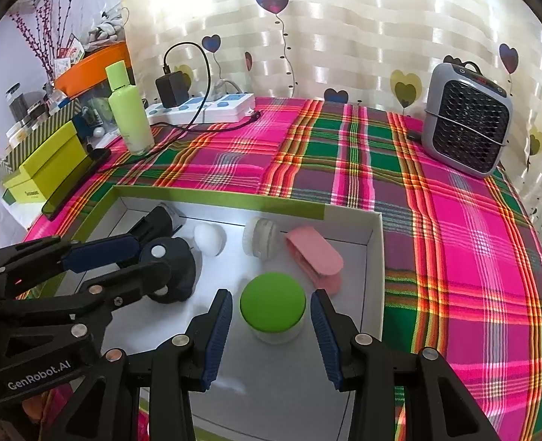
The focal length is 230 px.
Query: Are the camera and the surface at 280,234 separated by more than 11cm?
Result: Yep.
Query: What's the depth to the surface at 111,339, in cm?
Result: Estimated at 12.5cm.
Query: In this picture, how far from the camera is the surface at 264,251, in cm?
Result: I'd estimate 14.7cm.
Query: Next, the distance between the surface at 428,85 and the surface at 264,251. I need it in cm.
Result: Straight line: 42.3cm.
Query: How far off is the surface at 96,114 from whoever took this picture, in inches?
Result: Roughly 16.1in from the viewpoint.
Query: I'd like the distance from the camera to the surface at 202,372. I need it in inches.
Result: Looks like 2.5in.
